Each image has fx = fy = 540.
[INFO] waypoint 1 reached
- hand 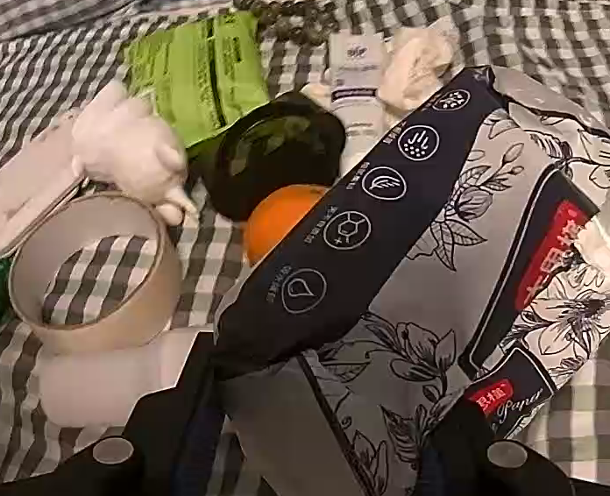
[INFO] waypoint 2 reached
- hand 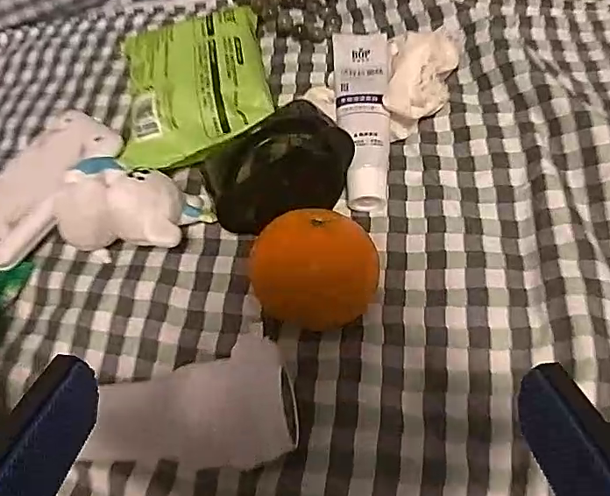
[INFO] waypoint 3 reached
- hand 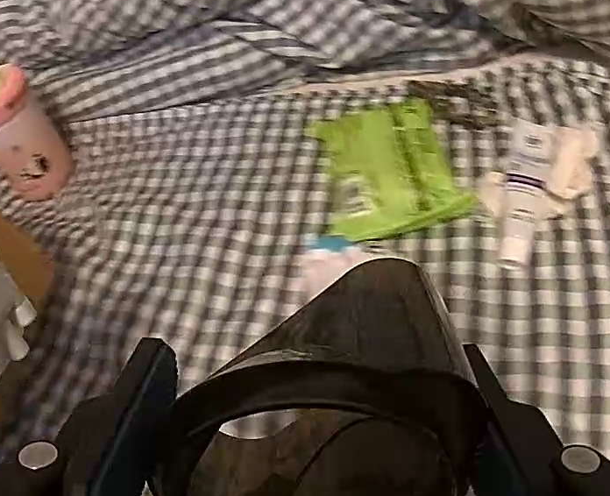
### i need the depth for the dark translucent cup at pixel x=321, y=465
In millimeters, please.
104 mm.

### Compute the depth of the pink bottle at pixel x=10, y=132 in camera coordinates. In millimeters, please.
484 mm.

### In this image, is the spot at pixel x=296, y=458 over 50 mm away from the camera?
Yes.

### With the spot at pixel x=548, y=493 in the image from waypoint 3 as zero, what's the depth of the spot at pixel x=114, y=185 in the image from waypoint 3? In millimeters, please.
450 mm.

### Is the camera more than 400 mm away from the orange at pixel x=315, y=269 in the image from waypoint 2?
No.

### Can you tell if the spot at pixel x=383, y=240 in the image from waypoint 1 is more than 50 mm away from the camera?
Yes.

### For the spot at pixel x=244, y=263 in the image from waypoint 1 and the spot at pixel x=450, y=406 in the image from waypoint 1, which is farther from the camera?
The spot at pixel x=244, y=263 in the image from waypoint 1.

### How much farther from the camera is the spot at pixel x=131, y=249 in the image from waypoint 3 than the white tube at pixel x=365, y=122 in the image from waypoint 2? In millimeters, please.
169 mm.

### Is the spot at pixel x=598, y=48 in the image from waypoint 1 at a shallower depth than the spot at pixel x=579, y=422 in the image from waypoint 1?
No.

